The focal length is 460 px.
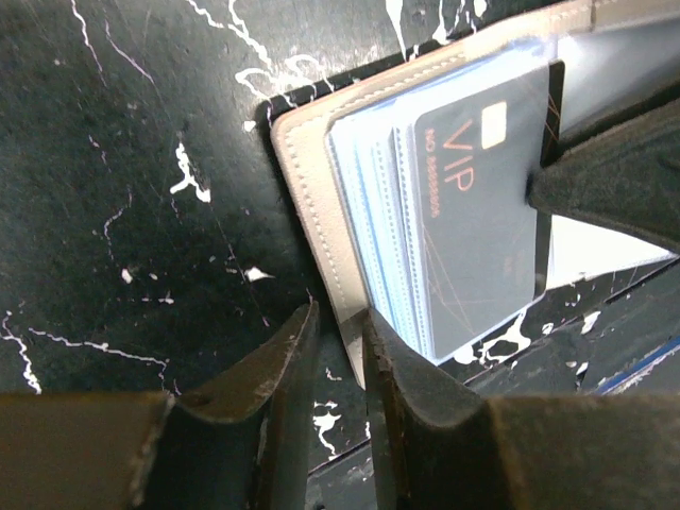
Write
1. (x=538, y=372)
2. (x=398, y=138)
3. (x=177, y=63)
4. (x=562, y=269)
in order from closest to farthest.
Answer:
(x=177, y=63)
(x=398, y=138)
(x=562, y=269)
(x=538, y=372)

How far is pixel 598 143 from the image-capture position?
0.408 feet

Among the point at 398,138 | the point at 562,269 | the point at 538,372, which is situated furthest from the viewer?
the point at 538,372

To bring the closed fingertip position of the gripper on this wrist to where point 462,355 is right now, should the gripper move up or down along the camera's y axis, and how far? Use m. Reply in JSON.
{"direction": "down", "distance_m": 0.023}

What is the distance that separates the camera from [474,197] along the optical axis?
144 mm

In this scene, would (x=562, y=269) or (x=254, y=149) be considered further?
(x=562, y=269)

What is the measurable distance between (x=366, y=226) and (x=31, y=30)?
91 millimetres

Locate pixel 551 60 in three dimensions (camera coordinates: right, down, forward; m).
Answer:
(0.063, -0.058, 0.136)

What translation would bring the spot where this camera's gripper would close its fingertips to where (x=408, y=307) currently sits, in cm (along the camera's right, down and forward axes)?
(2.4, -0.1, 0.8)

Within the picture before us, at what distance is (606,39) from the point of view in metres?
0.14

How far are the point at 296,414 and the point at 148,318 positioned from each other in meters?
0.06

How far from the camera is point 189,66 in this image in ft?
0.34

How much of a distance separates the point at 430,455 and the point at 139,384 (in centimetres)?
11.5

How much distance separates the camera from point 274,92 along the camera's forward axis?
115mm

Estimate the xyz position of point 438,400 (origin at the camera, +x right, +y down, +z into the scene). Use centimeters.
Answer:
(1.6, 2.4, 7.5)

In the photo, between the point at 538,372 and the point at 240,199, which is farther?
the point at 538,372

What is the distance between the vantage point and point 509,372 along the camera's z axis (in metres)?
0.21

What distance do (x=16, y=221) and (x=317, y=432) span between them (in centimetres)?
12.4

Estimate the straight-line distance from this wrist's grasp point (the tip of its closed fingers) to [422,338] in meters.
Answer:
0.04

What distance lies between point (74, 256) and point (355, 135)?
0.08 m

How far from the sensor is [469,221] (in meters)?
0.15

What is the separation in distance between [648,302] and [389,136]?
0.634ft

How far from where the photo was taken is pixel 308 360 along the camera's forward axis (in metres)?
0.13

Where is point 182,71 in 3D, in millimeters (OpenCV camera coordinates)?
(-36, -42, 105)

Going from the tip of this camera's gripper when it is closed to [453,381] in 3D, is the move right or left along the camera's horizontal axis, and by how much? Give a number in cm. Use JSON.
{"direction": "right", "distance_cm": 2.2}

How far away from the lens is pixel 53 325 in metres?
0.12

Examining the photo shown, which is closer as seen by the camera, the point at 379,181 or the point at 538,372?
the point at 379,181
